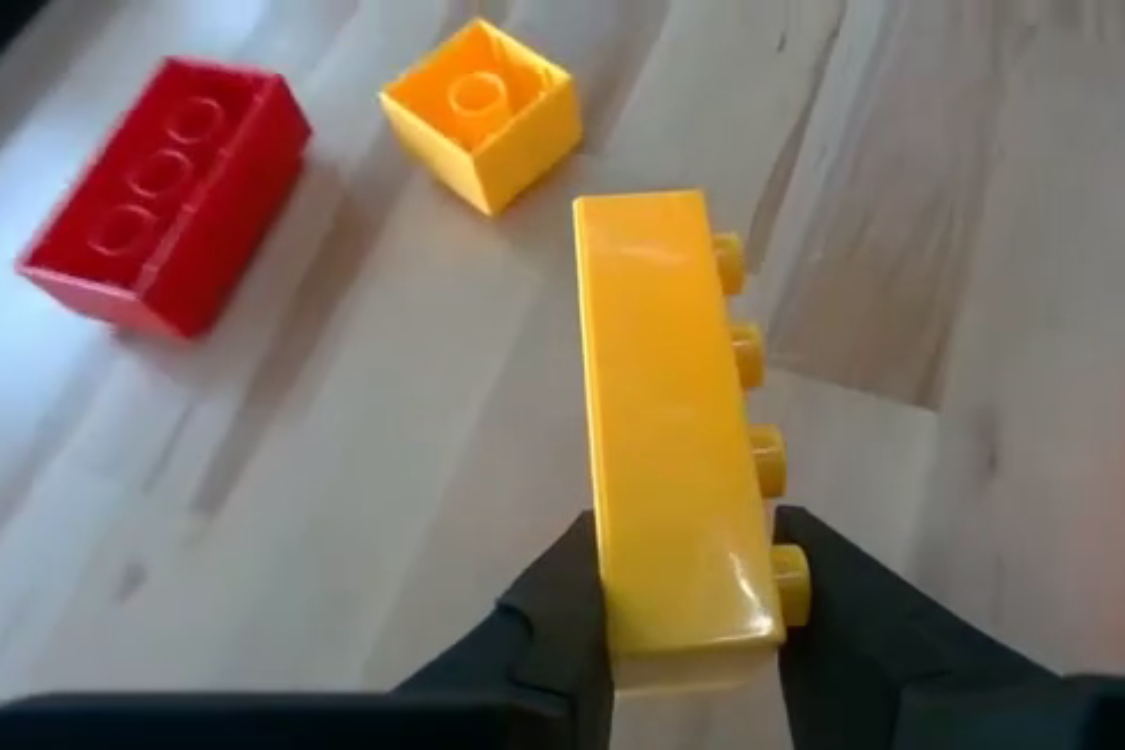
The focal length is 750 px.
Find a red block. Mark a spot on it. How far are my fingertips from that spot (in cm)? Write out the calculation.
Where the fingertips would meet: pixel (696, 551), depth ≈ 11.0 cm
Red block: pixel (143, 249), depth ≈ 15.9 cm
Ahead = object depth - fingertip depth = 15.9 - 11.0 = 4.9 cm
Right of the fingertips ≈ -11.4 cm
Down from the fingertips ≈ -5.6 cm
Total distance = sqrt(ahead^2 + right^2 + down^2) = sqrt(4.9^2 + (-11.4)^2 + (-5.6)^2) = 13.6 cm
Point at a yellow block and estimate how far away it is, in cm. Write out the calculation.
Pixel: (479, 106)
Edges: (436, 50), (540, 173)
Apparent span = sqrt((540 - 436)^2 + (173 - 50)^2) = 161 px
Actual span ≈ 3.7 cm
Distance from the camera = focal length * actual span / apparent span = 750 * 3.7 / 161 = 17.2 cm
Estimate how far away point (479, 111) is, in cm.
16.7
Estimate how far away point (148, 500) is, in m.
0.16
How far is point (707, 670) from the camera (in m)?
0.09
